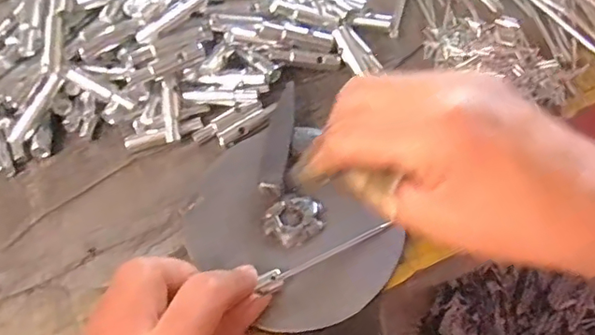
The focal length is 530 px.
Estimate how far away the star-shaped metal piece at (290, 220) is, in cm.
31.1
